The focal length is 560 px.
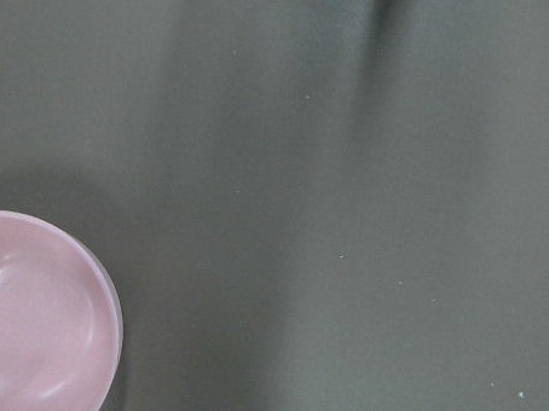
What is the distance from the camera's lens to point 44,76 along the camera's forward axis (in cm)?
35.5

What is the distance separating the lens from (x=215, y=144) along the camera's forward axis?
350mm

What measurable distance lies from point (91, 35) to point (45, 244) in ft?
0.443

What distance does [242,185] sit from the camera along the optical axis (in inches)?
13.70

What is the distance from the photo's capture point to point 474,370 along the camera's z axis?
33.7 centimetres

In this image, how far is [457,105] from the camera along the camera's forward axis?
344mm

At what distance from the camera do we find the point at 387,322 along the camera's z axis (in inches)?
13.39

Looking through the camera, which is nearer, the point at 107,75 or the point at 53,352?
the point at 53,352

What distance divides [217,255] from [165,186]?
0.054m

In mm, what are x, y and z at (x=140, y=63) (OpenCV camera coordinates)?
(-85, -90, 354)

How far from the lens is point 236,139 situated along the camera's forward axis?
0.349 metres

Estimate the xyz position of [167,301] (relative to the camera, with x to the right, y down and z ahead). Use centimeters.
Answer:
(-6.5, 5.8, 34.6)

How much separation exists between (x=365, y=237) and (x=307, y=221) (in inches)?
1.46

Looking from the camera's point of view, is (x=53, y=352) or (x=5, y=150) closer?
(x=53, y=352)

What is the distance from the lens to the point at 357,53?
1.143ft

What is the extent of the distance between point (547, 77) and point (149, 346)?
298 mm

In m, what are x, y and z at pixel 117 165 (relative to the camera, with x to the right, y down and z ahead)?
(-0.098, -0.025, 0.352)

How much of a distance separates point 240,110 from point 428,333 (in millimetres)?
180

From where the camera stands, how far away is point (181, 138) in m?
0.351
